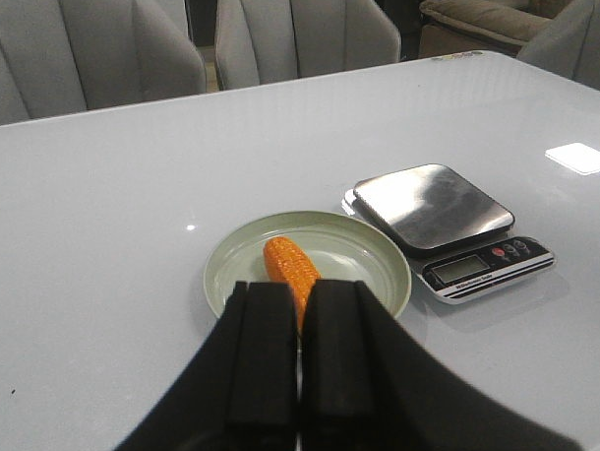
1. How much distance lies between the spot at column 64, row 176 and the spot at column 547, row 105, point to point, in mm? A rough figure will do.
That's roughly 800 millimeters.
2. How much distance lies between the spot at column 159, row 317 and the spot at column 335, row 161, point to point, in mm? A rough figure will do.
That's roughly 353 millimeters.
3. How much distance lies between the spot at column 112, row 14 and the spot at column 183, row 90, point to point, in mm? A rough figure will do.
That's roughly 216 millimeters.
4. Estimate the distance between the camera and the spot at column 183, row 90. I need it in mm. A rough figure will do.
Roughly 1083 millimeters from the viewpoint.
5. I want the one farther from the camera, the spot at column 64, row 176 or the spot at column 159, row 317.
The spot at column 64, row 176 is further away.
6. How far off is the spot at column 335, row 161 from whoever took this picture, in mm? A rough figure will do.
700 millimeters from the camera.
